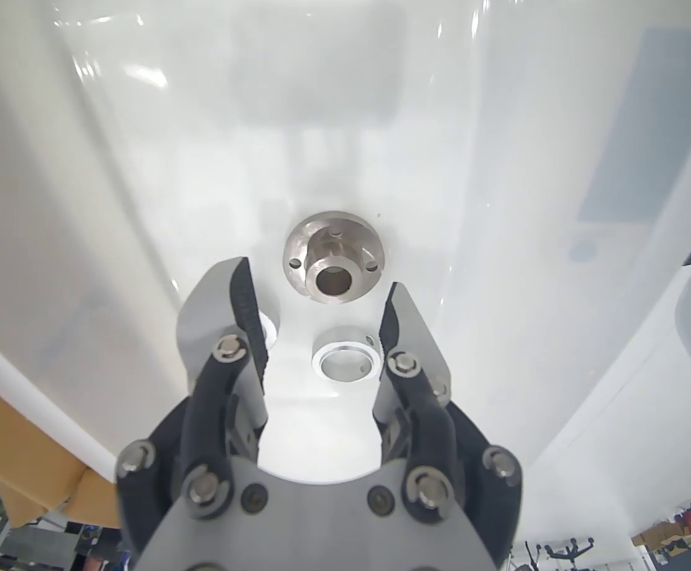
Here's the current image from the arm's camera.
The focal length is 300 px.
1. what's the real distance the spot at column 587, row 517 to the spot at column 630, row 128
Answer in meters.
3.769 meters
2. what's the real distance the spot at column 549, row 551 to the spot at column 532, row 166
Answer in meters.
4.183 meters
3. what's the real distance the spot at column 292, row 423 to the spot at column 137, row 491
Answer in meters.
0.243 meters
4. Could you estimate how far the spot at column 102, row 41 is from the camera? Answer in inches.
4.2 inches
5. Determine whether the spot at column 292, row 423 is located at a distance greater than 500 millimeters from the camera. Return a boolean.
False
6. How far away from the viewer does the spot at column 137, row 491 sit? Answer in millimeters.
59 millimeters
